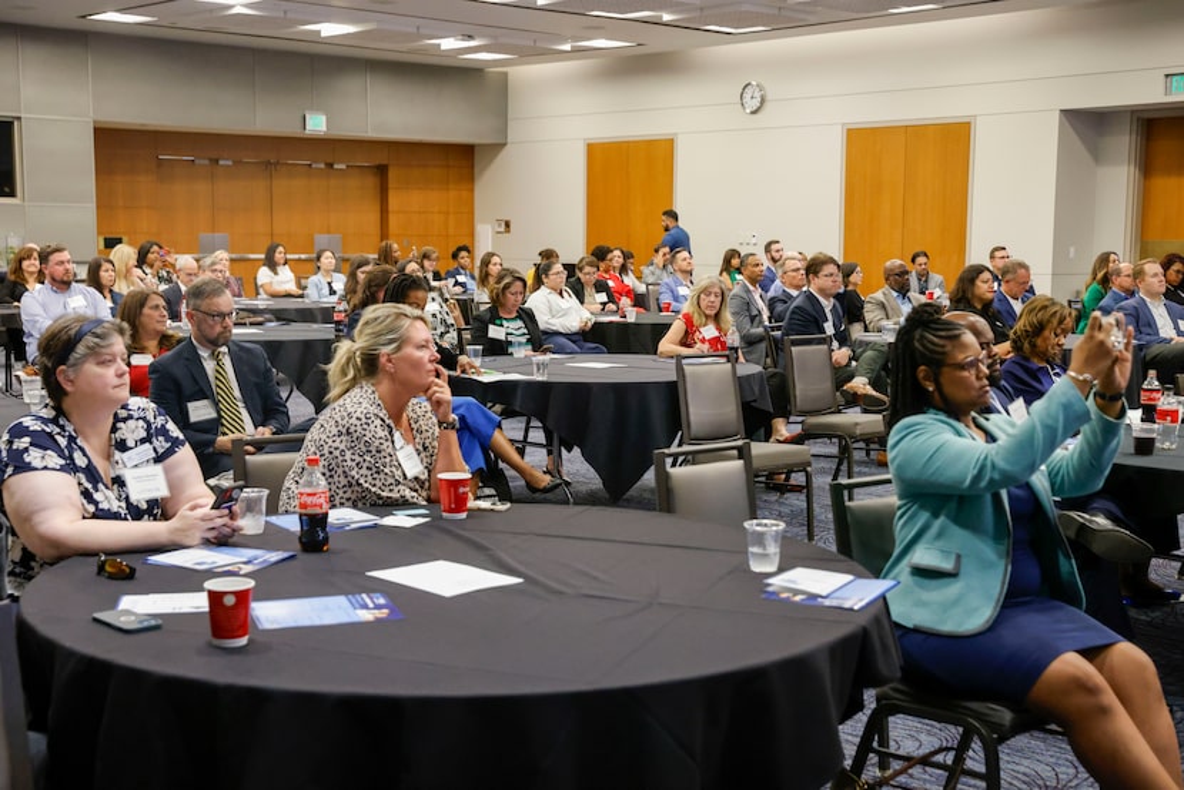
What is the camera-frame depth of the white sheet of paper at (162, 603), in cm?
254.9
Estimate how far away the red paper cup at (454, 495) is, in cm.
339.3
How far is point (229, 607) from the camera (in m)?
2.256
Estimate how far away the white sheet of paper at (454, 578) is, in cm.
278.5
